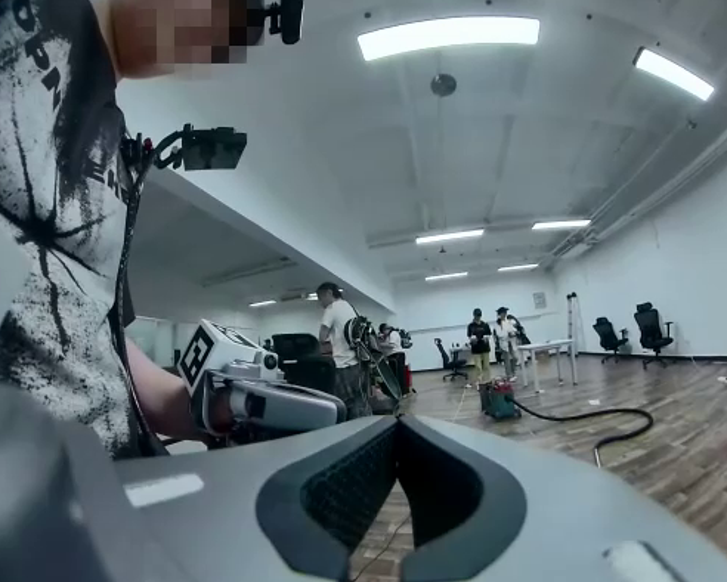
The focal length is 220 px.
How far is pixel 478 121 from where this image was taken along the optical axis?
7.878ft

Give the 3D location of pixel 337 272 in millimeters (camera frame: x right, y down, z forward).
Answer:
(-397, -284, 3476)

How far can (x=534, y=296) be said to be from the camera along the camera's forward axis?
5345 millimetres

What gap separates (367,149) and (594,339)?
665.5 centimetres

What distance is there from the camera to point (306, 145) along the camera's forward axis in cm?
282.9

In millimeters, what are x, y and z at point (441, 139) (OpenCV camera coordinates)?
(1024, -2175, 2768)

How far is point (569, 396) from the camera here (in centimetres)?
211.1

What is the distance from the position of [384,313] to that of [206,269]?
523.5 centimetres

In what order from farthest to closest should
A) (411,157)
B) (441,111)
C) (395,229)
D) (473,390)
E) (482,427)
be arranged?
(395,229) → (473,390) → (411,157) → (441,111) → (482,427)

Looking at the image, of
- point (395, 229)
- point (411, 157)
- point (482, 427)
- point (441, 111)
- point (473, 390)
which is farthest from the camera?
point (395, 229)

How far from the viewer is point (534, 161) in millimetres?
2788

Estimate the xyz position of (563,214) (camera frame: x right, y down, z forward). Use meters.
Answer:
(4.481, -1.868, 3.845)

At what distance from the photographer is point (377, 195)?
3959mm

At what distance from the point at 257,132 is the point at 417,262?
508.3 cm

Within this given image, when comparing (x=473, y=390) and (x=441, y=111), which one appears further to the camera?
(x=473, y=390)

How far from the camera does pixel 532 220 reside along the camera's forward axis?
410.0cm

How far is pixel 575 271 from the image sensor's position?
180.33 inches

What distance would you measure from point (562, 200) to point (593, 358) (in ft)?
12.947

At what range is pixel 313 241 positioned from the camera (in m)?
2.924

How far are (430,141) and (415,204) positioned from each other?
143.0 cm

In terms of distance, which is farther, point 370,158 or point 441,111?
point 370,158

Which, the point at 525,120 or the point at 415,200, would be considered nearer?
the point at 525,120

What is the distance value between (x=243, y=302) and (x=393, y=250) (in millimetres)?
5283
